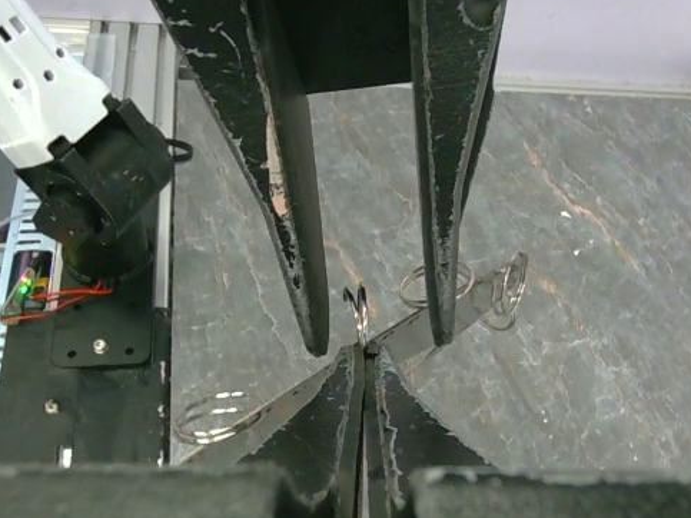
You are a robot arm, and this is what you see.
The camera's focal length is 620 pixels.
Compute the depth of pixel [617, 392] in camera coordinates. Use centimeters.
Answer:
About 51.0 cm.
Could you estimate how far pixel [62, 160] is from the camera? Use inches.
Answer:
About 14.8 in.
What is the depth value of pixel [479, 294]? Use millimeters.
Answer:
About 545 mm.
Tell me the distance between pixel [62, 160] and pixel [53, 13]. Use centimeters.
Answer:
About 38.6 cm.
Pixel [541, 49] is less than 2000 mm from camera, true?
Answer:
Yes.
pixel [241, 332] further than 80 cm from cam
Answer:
No.
